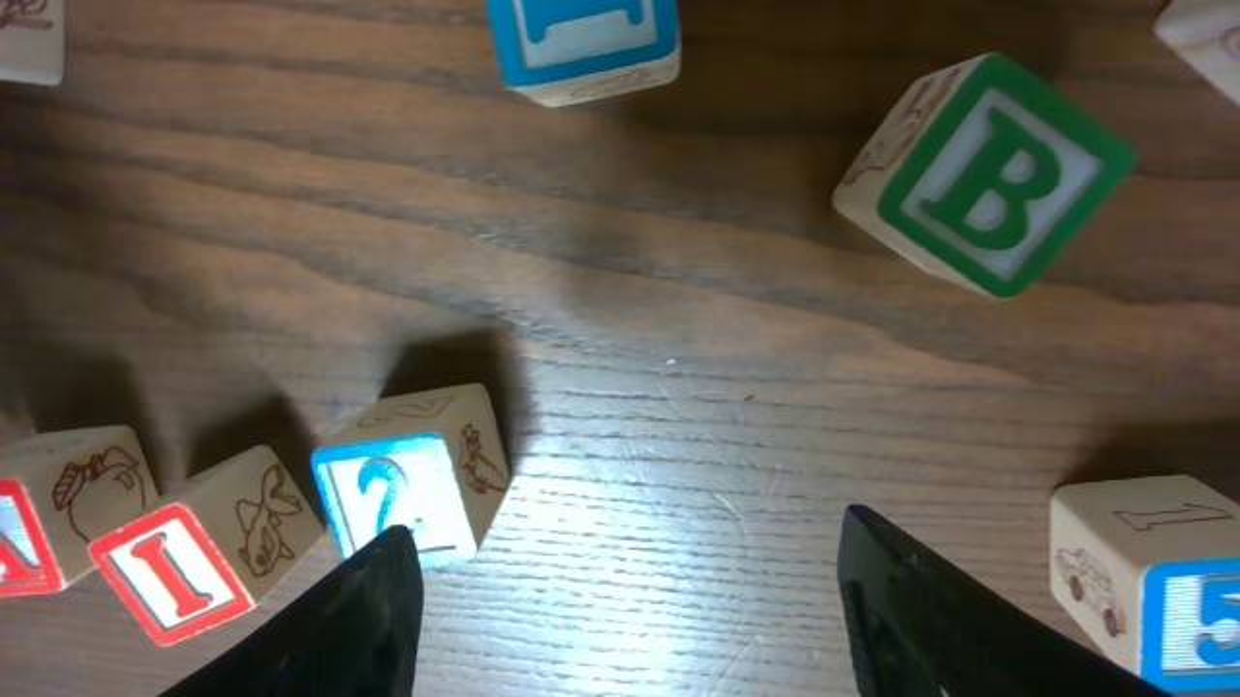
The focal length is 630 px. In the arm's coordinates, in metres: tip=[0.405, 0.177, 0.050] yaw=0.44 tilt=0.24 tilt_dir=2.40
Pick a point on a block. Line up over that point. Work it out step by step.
Block: at (588, 49)
Where the gripper would land: (636, 441)
Gap right in the image ≈ -0.007 m
Gap up in the image ≈ 0.079 m
Image right, in the arm's axes = (cos(yaw), sin(yaw)) = (cos(0.44), sin(0.44)) = (0.905, 0.426)
Image up, in the arm's axes = (-sin(yaw), cos(yaw)) = (-0.426, 0.905)
Move = gap right · image right + gap up · image up = -0.007 · (0.905, 0.426) + 0.079 · (-0.426, 0.905) = (-0.040, 0.069) m
Goal = tip + move = (0.405, 0.177) + (-0.040, 0.069) = (0.365, 0.246) m
Length of the move = √((-0.040)² + 0.069²) = 0.080 m
Lined up to begin with (within 0.02 m)? 0.080 ≥ 0.02, so no
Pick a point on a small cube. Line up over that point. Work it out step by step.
Small cube: at (411, 465)
Where the gripper would land: (636, 441)
Gap right in the image ≈ -0.043 m
Gap up in the image ≈ 0.003 m
Image right, in the arm's axes = (cos(yaw), sin(yaw)) = (cos(0.44), sin(0.44)) = (0.905, 0.426)
Image up, in the arm's axes = (-sin(yaw), cos(yaw)) = (-0.426, 0.905)
Move = gap right · image right + gap up · image up = -0.043 · (0.905, 0.426) + 0.003 · (-0.426, 0.905) = (-0.040, -0.016) m
Goal = tip + move = (0.405, 0.177) + (-0.040, -0.016) = (0.365, 0.161) m
Length of the move = √((-0.040)² + (-0.016)²) = 0.043 m
Lined up to begin with (within 0.02 m)? 0.043 ≥ 0.02, so no
